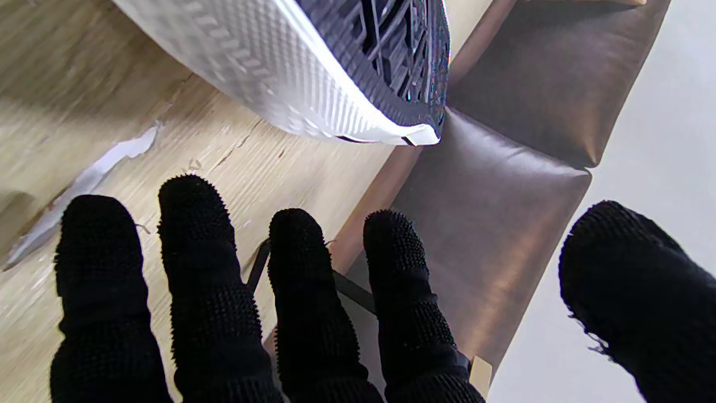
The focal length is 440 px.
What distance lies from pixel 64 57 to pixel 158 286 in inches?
4.72

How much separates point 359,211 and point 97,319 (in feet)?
1.380

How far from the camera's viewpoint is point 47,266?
0.401 ft

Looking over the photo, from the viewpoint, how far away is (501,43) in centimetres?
57.9

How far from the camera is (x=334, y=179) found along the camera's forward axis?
0.368 m

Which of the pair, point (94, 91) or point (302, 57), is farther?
point (94, 91)

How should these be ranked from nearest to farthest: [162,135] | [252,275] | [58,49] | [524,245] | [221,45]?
[221,45] < [58,49] < [162,135] < [252,275] < [524,245]

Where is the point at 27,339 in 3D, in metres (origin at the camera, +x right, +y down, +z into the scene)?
(-0.106, 0.044, 0.129)

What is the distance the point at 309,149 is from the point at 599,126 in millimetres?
411

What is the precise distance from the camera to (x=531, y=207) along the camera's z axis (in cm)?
50.6

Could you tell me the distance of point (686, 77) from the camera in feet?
1.825

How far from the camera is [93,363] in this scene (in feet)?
0.262

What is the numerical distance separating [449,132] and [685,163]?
263mm

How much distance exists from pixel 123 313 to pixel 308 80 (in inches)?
2.43

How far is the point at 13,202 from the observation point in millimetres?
101

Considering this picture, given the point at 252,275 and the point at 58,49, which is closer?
the point at 58,49

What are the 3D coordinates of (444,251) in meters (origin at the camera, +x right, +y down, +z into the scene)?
(0.094, 0.056, 0.488)

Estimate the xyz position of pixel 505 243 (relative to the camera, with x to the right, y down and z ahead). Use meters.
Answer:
(0.160, 0.047, 0.492)

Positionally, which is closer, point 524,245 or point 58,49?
point 58,49

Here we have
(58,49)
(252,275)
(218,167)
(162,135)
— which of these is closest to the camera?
(58,49)

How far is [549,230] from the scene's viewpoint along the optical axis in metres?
0.498

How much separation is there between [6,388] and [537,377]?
442 millimetres

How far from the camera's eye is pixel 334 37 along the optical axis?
0.072m
